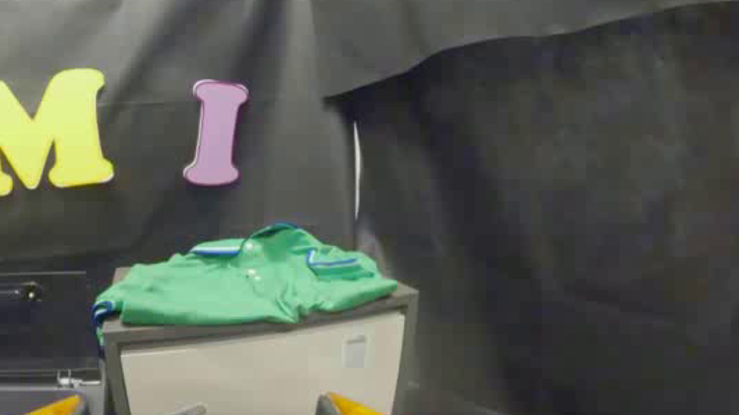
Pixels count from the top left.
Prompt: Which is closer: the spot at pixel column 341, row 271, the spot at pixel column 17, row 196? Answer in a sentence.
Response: Looking at the spot at pixel column 341, row 271 and the spot at pixel column 17, row 196, the camera sits closer to the spot at pixel column 341, row 271.

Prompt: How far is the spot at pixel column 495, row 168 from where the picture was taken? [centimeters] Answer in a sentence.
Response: The spot at pixel column 495, row 168 is at a depth of 82.2 centimetres.

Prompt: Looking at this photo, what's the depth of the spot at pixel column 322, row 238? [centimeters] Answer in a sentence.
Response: From the viewpoint of this photo, the spot at pixel column 322, row 238 is 115.9 centimetres away.

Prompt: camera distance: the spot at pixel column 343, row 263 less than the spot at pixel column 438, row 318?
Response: Yes.

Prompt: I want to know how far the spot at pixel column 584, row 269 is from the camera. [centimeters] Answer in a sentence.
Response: From where the picture was taken, the spot at pixel column 584, row 269 is about 68.2 centimetres away.

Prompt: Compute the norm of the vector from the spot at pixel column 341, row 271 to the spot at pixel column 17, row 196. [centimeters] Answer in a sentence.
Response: distance from the spot at pixel column 341, row 271 to the spot at pixel column 17, row 196 is roughly 77.7 centimetres

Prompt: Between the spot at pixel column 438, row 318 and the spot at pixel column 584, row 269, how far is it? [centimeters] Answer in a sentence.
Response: The direct distance between the spot at pixel column 584, row 269 and the spot at pixel column 438, row 318 works out to 40.6 centimetres.

